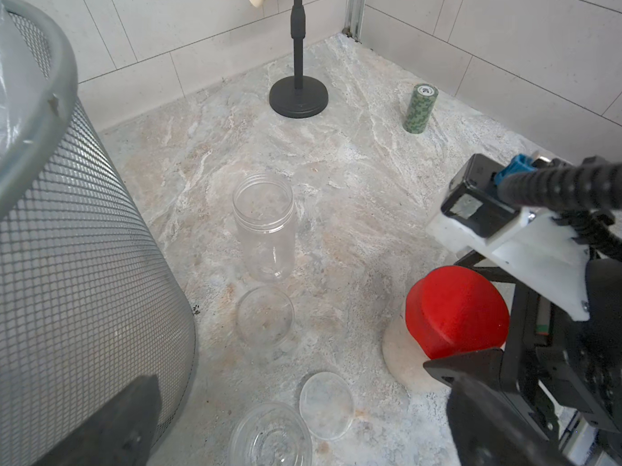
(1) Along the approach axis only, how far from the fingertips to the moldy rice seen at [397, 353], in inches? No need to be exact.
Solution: 6 in
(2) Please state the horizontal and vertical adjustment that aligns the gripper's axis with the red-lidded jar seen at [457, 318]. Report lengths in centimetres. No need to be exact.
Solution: right by 12 cm, down by 9 cm
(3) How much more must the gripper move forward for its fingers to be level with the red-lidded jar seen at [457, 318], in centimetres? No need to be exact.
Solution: 11 cm
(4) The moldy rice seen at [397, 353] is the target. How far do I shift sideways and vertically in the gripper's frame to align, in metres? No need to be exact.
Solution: right by 0.09 m, down by 0.16 m
